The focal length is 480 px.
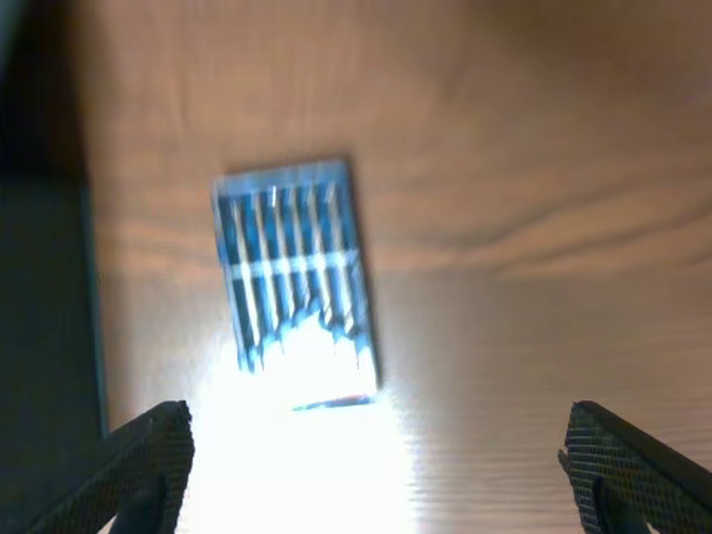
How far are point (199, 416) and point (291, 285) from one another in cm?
9.6

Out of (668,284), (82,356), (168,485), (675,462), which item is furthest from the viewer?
(82,356)

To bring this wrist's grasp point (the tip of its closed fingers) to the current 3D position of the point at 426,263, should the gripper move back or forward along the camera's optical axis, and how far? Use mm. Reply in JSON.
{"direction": "forward", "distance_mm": 160}

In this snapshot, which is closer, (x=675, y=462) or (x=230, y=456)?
(x=675, y=462)

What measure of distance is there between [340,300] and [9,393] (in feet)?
0.52

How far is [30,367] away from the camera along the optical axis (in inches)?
9.11

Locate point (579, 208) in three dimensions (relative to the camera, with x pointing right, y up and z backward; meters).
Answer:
(0.115, 0.030, -0.242)

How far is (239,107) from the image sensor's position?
0.828 ft

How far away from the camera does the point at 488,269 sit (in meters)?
0.25

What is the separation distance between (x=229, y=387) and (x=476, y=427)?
0.14m

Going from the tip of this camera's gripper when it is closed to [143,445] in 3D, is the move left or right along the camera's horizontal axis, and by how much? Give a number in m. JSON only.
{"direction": "left", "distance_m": 0.038}

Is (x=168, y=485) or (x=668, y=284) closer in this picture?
(x=168, y=485)

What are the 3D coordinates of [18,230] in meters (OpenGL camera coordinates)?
(-0.150, 0.016, -0.219)

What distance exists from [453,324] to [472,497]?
4.09 inches

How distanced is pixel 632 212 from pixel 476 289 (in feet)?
0.29

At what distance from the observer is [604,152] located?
237 mm

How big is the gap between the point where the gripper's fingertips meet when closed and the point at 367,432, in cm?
18.8

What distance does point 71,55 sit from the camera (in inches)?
10.11

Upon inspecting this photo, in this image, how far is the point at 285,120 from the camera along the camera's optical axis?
251 millimetres

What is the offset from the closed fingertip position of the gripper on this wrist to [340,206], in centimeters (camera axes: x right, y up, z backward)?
(-1.2, 6.6, -15.7)

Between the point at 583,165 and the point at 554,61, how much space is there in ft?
0.17

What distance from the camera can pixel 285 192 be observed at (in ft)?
0.84

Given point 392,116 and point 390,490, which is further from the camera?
point 390,490

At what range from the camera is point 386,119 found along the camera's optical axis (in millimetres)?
245

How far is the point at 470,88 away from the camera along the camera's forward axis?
0.783 ft

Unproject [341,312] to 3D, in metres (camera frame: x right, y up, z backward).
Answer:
(-0.007, -0.025, -0.264)

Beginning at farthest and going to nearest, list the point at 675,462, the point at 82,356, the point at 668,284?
the point at 82,356
the point at 668,284
the point at 675,462
